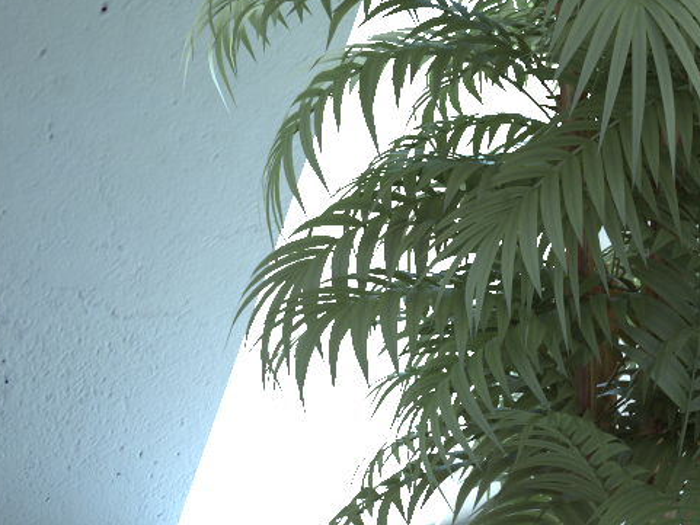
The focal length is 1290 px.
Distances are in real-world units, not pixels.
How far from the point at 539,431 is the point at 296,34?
1102 millimetres

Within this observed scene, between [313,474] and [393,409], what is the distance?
1.01 ft

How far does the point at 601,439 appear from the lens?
3.57ft

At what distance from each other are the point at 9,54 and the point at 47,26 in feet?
0.24

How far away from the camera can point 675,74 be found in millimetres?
1178

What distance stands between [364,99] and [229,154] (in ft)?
3.72

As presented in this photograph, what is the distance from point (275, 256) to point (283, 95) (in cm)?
107

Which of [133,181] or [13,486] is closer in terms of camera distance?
[133,181]

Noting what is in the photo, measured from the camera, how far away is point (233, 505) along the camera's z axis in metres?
3.41

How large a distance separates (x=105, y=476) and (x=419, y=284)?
1838 mm

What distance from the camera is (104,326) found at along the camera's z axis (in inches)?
97.3

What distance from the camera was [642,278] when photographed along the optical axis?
1.19 metres

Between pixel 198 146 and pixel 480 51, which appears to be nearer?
pixel 480 51

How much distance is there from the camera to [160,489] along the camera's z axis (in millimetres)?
2909

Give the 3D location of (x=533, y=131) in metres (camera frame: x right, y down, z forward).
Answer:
(0.18, -0.13, 1.25)

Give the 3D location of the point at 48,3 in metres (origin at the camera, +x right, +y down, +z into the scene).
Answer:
(-0.44, -0.38, 1.93)

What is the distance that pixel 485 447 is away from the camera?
1252 millimetres

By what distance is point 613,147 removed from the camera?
1.07m

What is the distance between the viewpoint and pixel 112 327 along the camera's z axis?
2.48m

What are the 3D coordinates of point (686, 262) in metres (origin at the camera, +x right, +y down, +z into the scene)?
(0.32, 0.00, 1.19)

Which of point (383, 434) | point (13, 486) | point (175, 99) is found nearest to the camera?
point (175, 99)

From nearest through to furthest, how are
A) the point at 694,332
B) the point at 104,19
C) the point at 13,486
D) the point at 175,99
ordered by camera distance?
1. the point at 694,332
2. the point at 104,19
3. the point at 175,99
4. the point at 13,486

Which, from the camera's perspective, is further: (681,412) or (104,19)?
(104,19)
